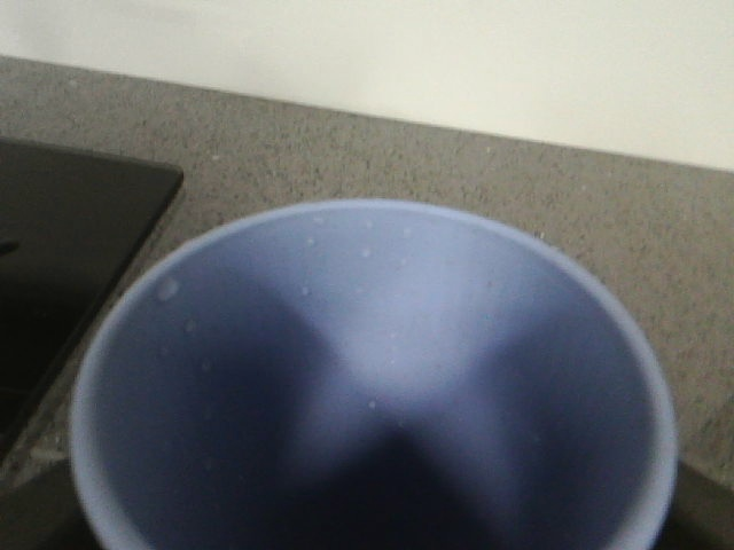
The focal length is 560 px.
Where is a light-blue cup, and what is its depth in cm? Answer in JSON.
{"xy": [340, 372], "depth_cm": 12.8}
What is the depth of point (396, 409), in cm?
13.1
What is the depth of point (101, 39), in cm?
37.7
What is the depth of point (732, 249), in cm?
32.3
